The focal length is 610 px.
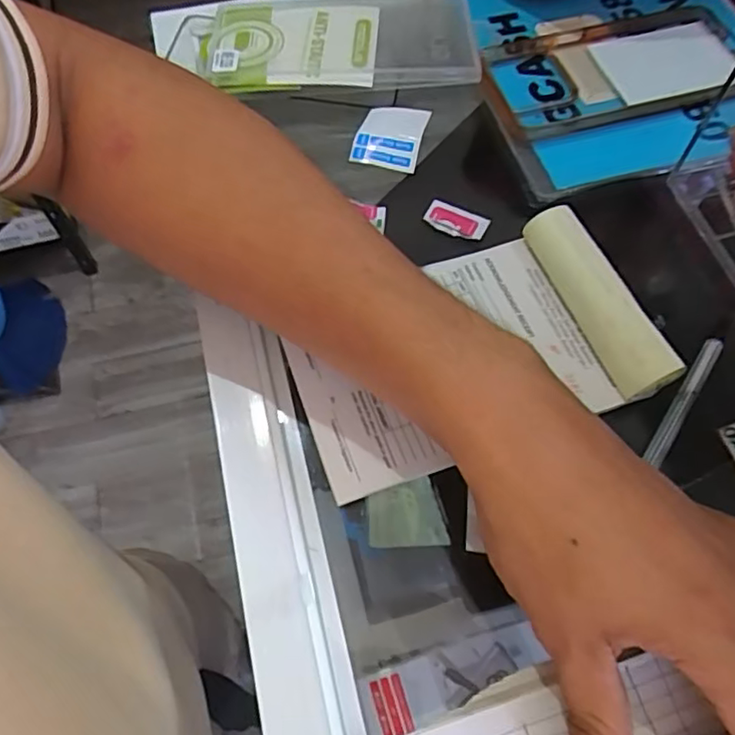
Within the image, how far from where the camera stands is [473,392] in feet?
0.707

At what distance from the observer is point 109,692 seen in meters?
0.245

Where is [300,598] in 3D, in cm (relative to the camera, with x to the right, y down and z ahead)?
(-2.8, 9.6, 25.2)

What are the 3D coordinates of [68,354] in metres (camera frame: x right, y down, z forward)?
(-0.726, -0.031, 1.470)

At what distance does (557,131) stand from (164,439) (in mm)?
1217

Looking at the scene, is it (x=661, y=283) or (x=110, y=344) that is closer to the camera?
(x=661, y=283)

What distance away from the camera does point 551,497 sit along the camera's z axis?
204 millimetres

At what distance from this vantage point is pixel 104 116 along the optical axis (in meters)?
0.233

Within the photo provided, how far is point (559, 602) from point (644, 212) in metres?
0.272

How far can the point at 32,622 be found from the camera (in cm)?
21.5

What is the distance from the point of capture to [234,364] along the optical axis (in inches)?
11.97

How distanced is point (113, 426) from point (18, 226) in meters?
0.494

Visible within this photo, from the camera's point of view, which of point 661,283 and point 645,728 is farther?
point 661,283

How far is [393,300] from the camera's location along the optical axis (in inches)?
9.10

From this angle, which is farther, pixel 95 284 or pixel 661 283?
pixel 95 284

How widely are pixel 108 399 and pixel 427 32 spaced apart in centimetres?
124.0

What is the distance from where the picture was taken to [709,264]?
41.9 cm

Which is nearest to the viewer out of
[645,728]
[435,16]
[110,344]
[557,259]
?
[645,728]

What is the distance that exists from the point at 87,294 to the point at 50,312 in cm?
9.7

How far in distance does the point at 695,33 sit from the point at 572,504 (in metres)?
0.385

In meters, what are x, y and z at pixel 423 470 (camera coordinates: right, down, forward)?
(0.026, 0.047, 0.278)

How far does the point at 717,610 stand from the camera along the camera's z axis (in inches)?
7.38

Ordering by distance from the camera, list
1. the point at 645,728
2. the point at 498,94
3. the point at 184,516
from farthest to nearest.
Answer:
1. the point at 184,516
2. the point at 498,94
3. the point at 645,728
